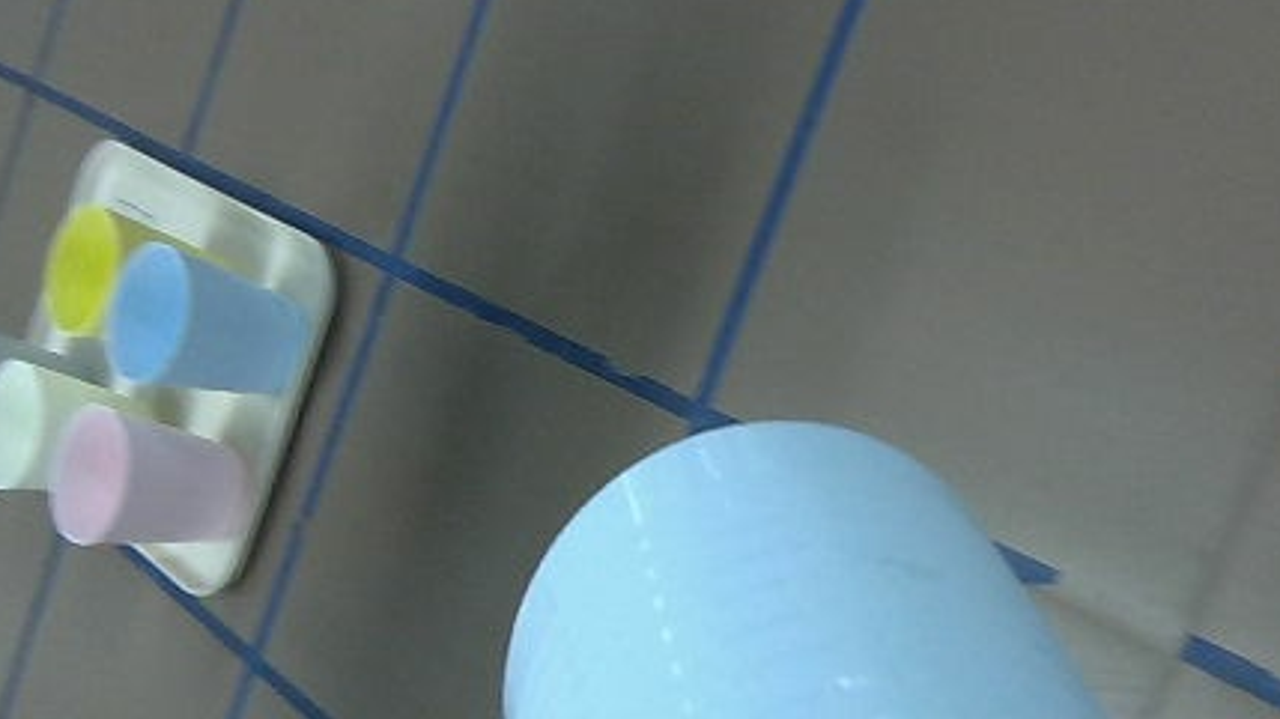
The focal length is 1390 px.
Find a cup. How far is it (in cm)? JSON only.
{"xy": [195, 326], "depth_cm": 72.8}
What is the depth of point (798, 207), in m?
0.60
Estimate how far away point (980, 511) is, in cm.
52.7
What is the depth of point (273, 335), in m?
0.77
